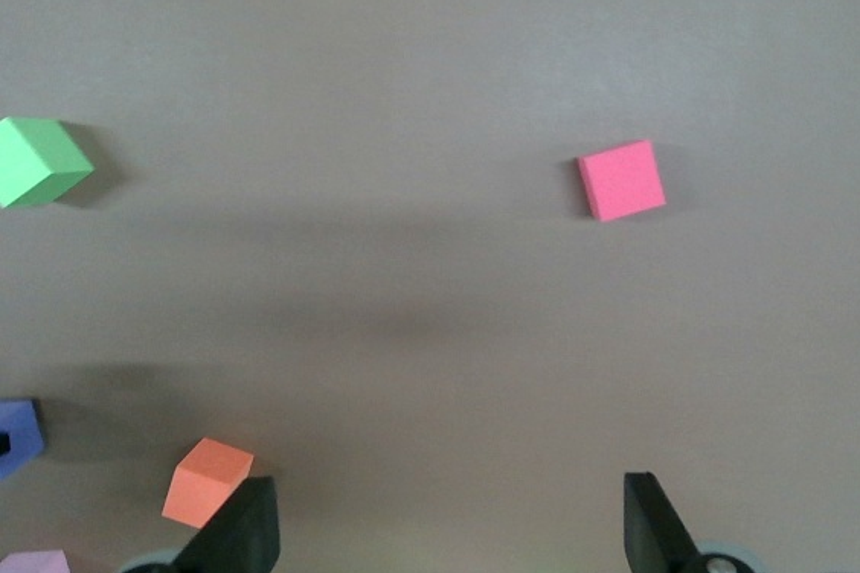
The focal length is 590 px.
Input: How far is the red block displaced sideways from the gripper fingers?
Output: 13.2cm to the right
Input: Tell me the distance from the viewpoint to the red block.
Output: 53.0cm
